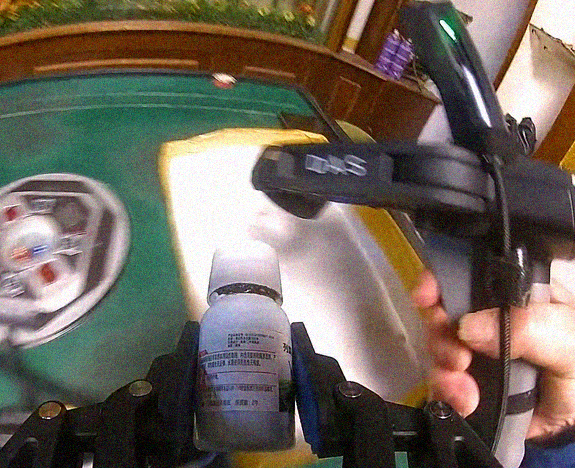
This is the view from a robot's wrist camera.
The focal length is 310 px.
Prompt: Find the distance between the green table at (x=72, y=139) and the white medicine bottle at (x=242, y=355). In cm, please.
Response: 34.0 cm

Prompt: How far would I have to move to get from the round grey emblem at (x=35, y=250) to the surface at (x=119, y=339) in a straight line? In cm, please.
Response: 10.8 cm

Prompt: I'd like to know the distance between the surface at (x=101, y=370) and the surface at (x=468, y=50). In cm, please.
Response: 24.6 cm

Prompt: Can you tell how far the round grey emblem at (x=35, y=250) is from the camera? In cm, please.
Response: 18.3 cm

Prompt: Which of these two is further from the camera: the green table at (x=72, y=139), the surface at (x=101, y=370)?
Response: the green table at (x=72, y=139)

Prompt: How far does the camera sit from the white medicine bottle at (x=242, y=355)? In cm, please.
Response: 8.8 cm

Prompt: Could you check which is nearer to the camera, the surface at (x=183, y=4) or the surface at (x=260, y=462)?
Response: the surface at (x=260, y=462)

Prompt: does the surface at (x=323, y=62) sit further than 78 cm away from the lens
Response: yes

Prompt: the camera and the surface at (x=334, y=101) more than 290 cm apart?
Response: no

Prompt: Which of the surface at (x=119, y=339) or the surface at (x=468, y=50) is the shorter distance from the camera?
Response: the surface at (x=468, y=50)

